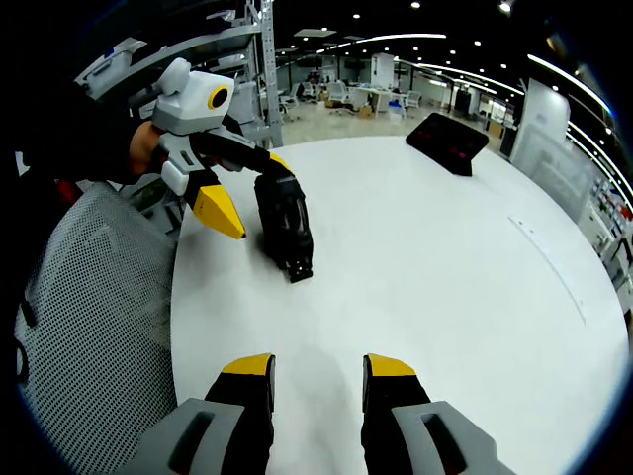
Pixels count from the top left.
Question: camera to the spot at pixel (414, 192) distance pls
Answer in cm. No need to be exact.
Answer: about 33 centimeters

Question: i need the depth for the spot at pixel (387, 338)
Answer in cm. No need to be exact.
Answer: about 17 centimeters

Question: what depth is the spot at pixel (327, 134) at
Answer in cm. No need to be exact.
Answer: about 257 centimeters

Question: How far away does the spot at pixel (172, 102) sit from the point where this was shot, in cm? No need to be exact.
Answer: about 12 centimeters

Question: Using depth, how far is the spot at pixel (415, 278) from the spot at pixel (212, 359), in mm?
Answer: about 224 millimeters

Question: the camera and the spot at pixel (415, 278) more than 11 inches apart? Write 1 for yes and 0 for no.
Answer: 0

